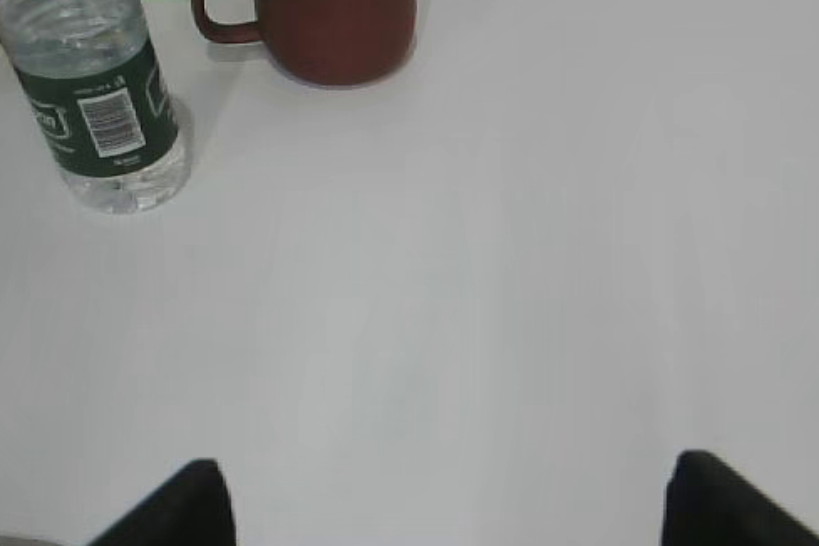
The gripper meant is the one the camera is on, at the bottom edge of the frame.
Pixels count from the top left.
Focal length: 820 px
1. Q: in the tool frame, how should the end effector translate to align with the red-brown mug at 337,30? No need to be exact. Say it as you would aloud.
Left by five centimetres and up by five centimetres
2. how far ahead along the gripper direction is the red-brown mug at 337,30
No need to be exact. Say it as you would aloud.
Thirty centimetres
